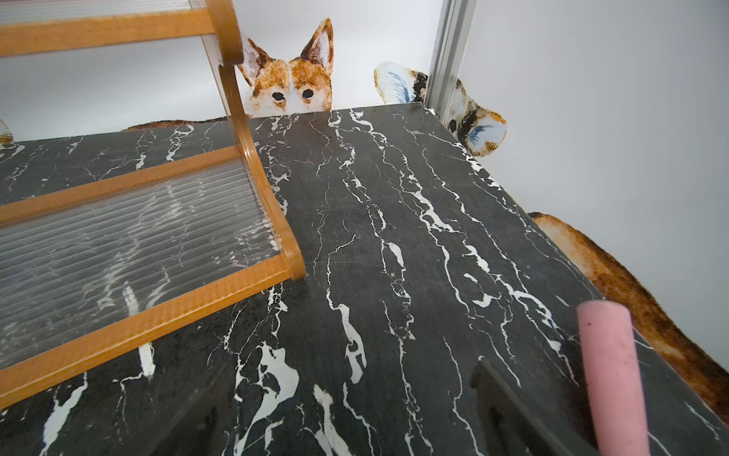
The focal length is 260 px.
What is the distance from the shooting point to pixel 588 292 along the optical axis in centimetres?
21.1

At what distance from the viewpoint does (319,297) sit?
0.203m

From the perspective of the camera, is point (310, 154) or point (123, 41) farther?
point (310, 154)

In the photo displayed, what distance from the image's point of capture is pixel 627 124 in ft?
0.744

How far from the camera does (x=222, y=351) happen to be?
17.6 centimetres

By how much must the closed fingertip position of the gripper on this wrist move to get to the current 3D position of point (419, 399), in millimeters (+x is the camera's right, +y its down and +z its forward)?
(41, 48, 65)

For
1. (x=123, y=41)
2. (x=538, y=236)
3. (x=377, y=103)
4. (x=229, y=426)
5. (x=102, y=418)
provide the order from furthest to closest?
(x=377, y=103) → (x=538, y=236) → (x=102, y=418) → (x=123, y=41) → (x=229, y=426)

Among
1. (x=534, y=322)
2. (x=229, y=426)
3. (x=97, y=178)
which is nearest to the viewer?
(x=229, y=426)

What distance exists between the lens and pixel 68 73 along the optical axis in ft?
1.089

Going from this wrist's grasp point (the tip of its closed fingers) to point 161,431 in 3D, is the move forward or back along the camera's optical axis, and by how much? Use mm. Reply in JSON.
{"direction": "back", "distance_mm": 39}

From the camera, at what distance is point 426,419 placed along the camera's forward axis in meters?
0.153

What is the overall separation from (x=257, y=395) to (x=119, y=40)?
0.599ft

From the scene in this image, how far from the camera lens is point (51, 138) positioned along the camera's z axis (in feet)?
1.115

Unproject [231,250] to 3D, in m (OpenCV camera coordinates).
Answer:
(-0.107, 0.016, 0.222)

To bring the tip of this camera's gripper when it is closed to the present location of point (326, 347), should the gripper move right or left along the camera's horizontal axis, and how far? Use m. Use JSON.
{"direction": "left", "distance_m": 0.020}

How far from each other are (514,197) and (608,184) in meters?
0.099

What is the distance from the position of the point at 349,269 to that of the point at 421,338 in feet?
0.253

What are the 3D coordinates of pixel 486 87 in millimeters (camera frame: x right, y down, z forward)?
(196, -198, 376)

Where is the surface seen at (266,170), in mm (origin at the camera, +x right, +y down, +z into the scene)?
(-106, -69, 308)

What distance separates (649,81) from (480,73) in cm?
21.1

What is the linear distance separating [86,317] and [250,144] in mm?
169

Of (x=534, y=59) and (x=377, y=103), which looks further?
(x=377, y=103)

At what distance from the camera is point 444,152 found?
0.345m

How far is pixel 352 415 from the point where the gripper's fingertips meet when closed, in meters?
0.079

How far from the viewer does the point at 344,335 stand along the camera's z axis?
18.5 centimetres

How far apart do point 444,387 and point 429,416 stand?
0.019 m

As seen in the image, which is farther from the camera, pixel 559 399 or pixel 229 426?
pixel 559 399
